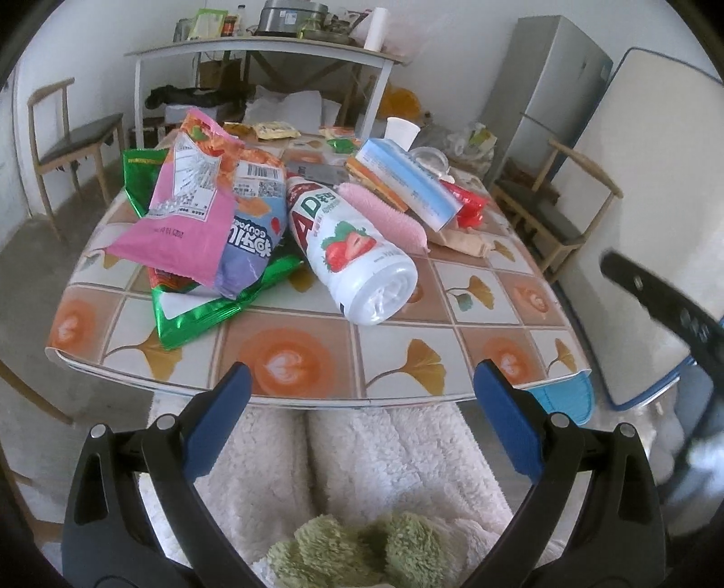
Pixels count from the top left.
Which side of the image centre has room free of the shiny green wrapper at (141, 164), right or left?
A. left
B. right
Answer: B
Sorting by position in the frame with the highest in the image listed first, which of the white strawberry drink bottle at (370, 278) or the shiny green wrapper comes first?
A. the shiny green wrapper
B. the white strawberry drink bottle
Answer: A
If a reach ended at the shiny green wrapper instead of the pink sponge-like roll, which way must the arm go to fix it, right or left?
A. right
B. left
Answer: A
